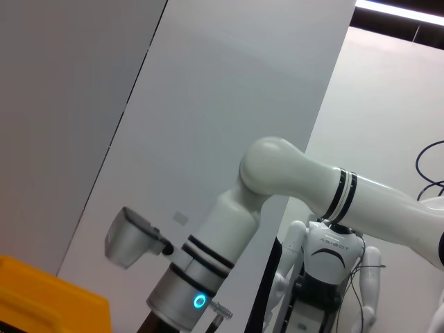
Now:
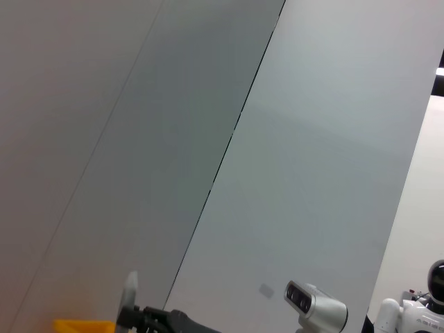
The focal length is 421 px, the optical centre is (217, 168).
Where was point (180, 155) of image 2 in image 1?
[85, 73]
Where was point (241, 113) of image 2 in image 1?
[156, 29]
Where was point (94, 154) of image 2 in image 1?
out of view
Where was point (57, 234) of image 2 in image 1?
out of view
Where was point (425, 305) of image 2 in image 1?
[328, 226]
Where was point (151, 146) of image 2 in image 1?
[47, 60]
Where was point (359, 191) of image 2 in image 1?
[275, 118]
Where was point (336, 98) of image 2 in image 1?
[258, 19]
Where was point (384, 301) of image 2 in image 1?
[292, 223]
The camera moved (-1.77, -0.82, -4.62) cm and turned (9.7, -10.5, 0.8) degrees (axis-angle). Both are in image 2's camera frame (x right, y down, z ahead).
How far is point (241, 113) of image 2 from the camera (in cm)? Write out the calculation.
In image 1: (156, 29)
Lens distortion: small
With the camera's turn undone = (156, 29) rotated by (-9.7, 10.5, -0.8) degrees = (233, 106)
Parallax in x = 233 - 241 = -8 px, too small to triangulate
Depth by eye ≈ 104.1 cm
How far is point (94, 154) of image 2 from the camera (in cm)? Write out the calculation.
In image 1: out of view, so can't triangulate
Depth by eye ≈ 63.1 cm
